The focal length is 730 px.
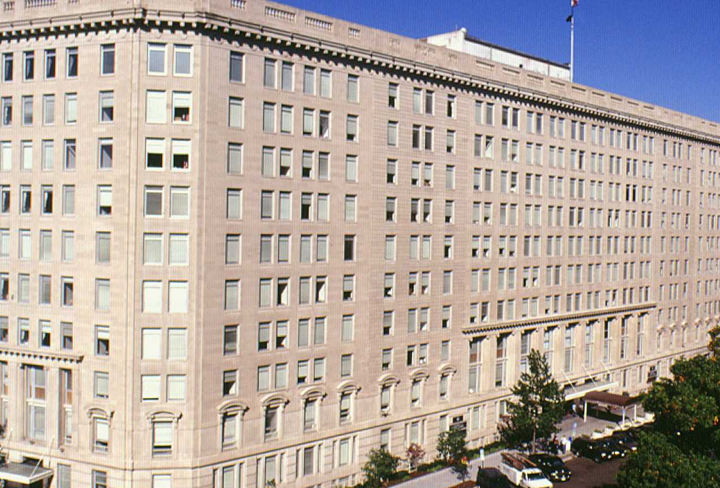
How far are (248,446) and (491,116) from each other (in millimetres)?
34835

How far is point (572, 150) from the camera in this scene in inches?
2849

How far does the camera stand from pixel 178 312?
149 ft

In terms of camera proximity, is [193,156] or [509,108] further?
[509,108]

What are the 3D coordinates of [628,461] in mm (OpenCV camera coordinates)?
(14264, 11577, 38431)

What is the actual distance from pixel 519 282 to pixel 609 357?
19638 mm

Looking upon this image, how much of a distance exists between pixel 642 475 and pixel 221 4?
35837 millimetres

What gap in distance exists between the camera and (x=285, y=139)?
49.0 meters

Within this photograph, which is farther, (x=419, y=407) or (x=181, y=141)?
(x=419, y=407)

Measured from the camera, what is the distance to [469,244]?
62236 mm

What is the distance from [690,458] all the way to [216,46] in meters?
35.3

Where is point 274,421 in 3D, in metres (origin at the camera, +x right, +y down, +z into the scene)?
(-5.82, 12.12, 49.70)

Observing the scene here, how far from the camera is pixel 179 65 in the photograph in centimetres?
4488

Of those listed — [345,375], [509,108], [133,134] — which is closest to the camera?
[133,134]

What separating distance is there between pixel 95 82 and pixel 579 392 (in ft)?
172

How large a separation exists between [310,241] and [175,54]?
50.1ft

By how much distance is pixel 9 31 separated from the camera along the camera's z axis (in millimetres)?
47362

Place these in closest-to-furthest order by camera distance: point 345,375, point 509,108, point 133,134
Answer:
point 133,134 < point 345,375 < point 509,108

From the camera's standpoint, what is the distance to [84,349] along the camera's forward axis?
1827 inches

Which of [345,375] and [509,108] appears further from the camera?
[509,108]

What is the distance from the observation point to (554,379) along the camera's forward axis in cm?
6979

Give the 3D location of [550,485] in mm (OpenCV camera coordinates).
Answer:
(13788, 17470, 52315)

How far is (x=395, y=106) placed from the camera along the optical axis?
55623 mm
